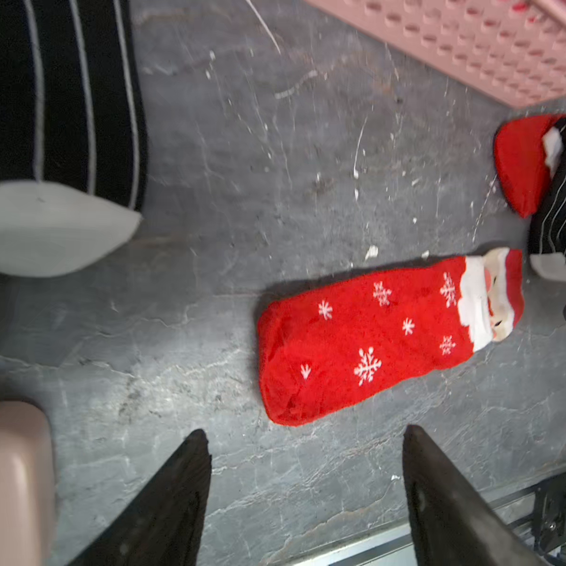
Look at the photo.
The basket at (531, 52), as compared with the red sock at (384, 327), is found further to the right in the image.
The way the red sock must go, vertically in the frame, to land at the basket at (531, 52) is up.
